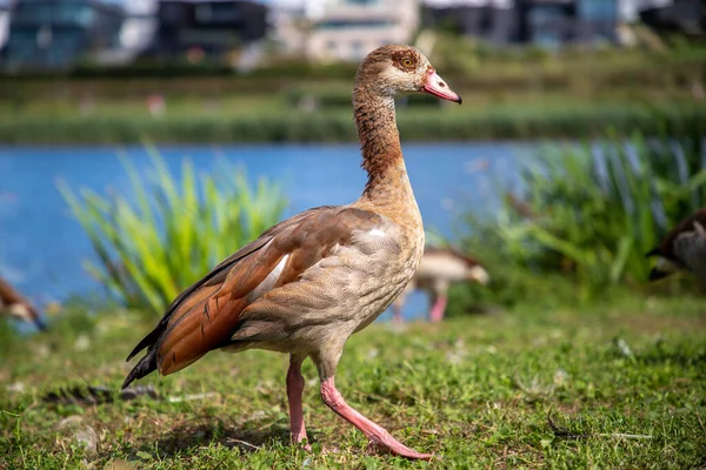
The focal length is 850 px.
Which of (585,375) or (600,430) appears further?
(585,375)

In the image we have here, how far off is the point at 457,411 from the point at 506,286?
639cm

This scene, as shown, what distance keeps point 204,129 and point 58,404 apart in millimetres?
35857

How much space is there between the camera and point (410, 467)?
3.59 m

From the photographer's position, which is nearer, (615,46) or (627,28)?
(627,28)

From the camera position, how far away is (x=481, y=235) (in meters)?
12.0

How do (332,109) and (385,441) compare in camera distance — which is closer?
(385,441)

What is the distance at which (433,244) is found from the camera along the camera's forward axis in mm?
11297

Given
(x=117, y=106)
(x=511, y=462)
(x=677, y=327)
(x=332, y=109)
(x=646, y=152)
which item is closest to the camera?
(x=511, y=462)

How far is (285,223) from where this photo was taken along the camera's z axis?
163 inches

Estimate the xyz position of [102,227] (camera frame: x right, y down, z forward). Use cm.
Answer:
(-272, -8, 922)

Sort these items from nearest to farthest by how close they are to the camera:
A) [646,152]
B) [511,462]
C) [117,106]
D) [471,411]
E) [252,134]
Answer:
[511,462] < [471,411] < [646,152] < [252,134] < [117,106]

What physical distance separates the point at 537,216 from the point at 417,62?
7.49 m

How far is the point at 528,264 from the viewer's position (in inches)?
432

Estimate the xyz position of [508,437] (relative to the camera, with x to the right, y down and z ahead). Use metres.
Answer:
(0.70, 0.91, 3.79)

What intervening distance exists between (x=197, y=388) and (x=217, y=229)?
15.9 feet

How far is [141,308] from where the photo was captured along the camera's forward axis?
9859mm

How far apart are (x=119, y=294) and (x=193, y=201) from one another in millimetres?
1539

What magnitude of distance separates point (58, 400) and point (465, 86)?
5227 cm

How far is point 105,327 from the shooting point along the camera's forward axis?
9312mm

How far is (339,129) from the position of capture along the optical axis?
38.5 meters

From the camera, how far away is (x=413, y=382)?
4.67 metres

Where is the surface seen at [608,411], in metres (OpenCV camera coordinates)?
(1.24, 0.86, 4.10)
